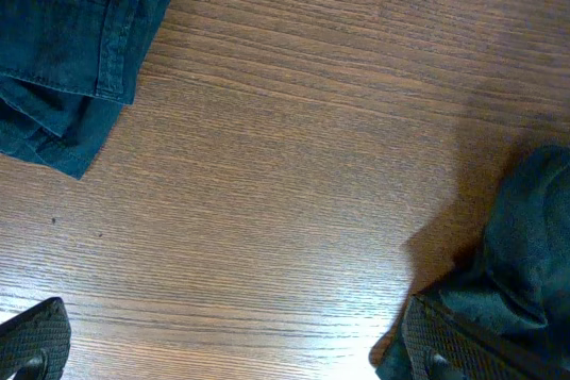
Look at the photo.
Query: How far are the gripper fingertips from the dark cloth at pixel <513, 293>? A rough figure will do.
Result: 8in.
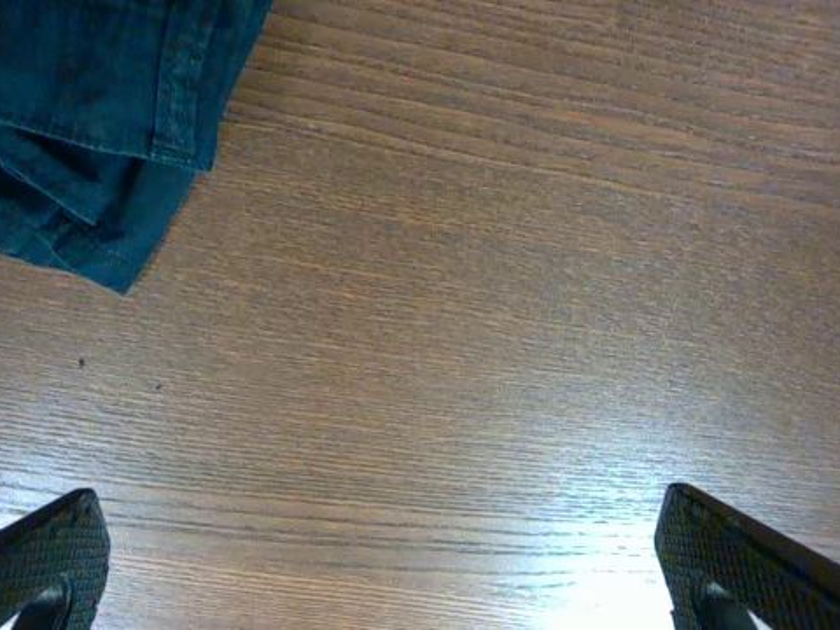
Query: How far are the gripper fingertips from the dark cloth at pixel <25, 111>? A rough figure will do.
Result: 6in.
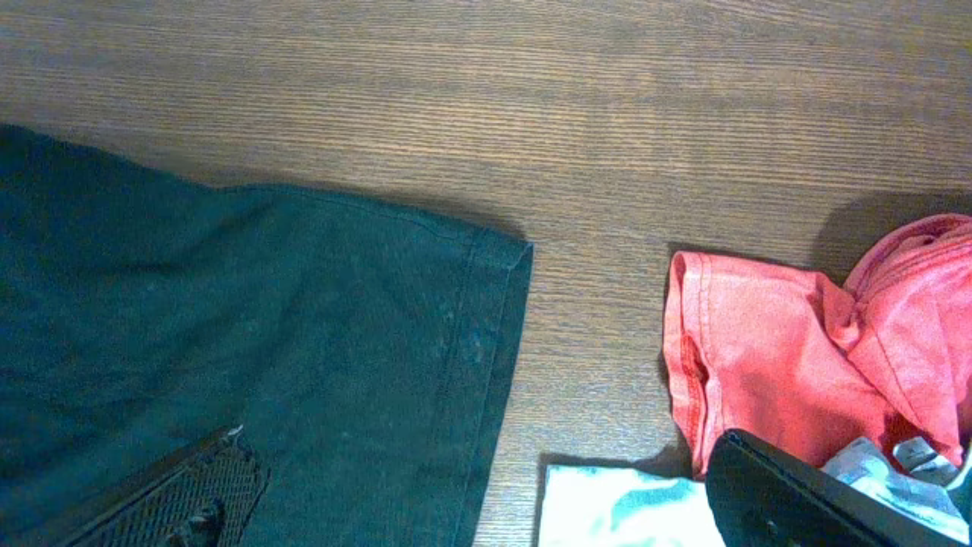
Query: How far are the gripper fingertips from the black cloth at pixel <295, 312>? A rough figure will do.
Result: 7in.
